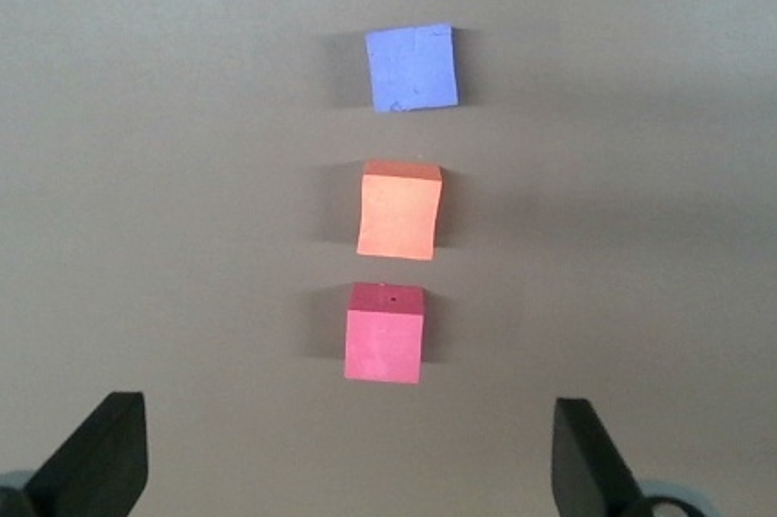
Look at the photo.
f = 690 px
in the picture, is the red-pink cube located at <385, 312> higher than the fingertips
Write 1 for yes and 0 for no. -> 1
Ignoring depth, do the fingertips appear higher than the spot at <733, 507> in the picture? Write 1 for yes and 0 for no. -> 1
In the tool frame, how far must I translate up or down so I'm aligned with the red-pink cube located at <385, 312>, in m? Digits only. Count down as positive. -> 0.077
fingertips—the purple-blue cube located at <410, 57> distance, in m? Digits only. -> 0.370
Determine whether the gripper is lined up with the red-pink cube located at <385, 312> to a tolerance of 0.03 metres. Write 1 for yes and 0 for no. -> 0
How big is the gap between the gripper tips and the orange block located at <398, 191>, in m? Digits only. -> 0.362
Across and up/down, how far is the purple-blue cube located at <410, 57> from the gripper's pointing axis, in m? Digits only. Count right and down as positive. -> [0.022, -0.118]
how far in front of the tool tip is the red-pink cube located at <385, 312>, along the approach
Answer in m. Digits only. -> 0.374
